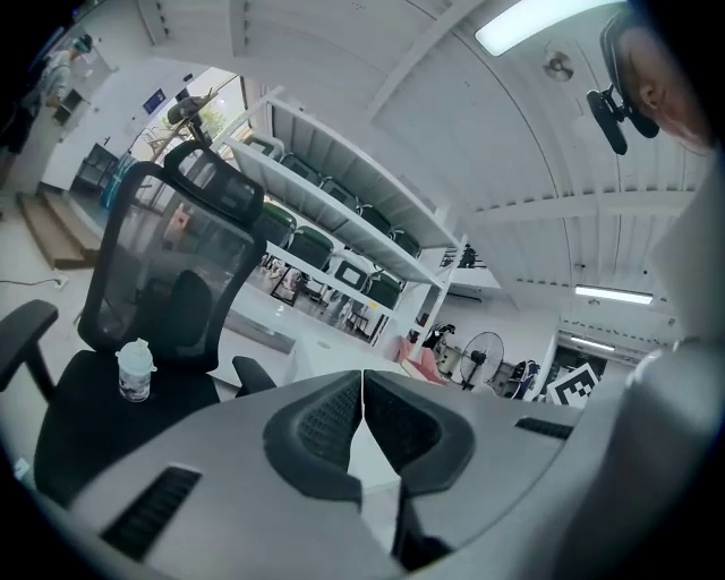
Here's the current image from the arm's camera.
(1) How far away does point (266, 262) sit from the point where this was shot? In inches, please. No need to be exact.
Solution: Roughly 164 inches
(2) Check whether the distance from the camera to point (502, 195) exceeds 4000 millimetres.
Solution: Nope
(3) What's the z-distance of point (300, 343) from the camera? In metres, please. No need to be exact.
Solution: Roughly 0.61 metres
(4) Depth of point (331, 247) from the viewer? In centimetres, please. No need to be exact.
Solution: Roughly 121 centimetres
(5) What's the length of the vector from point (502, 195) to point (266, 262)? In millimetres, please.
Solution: Roughly 5085 millimetres
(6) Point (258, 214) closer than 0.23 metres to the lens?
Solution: Nope
